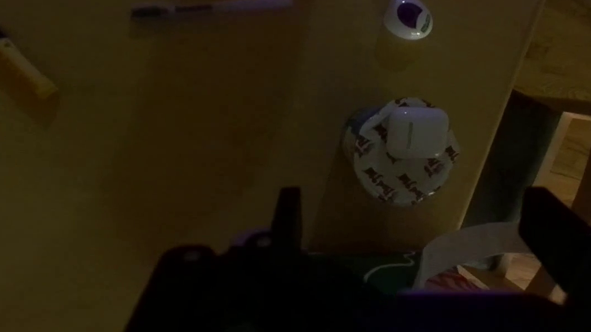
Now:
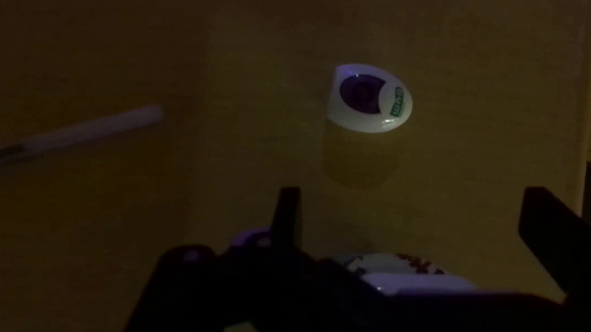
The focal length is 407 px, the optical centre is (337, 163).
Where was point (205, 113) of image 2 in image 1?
[314, 7]
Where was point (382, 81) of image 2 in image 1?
[420, 9]
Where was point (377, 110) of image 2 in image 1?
[414, 26]
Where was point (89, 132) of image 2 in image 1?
[247, 5]
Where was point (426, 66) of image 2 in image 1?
[444, 4]
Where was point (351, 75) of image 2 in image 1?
[404, 2]
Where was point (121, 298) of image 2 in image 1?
[254, 108]
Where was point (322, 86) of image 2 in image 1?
[383, 4]
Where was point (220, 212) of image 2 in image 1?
[314, 69]
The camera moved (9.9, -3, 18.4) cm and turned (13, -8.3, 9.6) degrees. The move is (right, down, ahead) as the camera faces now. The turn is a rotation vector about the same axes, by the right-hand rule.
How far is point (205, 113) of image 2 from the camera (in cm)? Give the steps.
Match in image 1: (314, 7)
Lens distortion: small
Corrected for the turn = (314, 7) rotated by (-13, 8.3, -9.6) degrees = (356, 107)
Parallax in x = 356 - 205 = 151 px
Pixels from centre = 356 - 337 = 19 px
Depth = (focal length * move right - pixels from centre * move ahead) / parallax = (407 * 9.9 - 19 * 18.4) / 151 = (4029.3 - 349.6) / 151 = 3679.7 / 151 = 24.4 cm
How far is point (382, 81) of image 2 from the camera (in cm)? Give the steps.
Match in image 1: (420, 9)
Lens distortion: small
Corrected for the turn = (420, 9) rotated by (-13, 8.3, -9.6) degrees = (457, 88)
Parallax in x = 457 - 382 = 75 px
Pixels from centre = 457 - 337 = 120 px
Depth = (focal length * move right - pixels from centre * move ahead) / parallax = (407 * 9.9 - 120 * 18.4) / 75 = (4029.3 - 2208) / 75 = 1821.3 / 75 = 24.3 cm
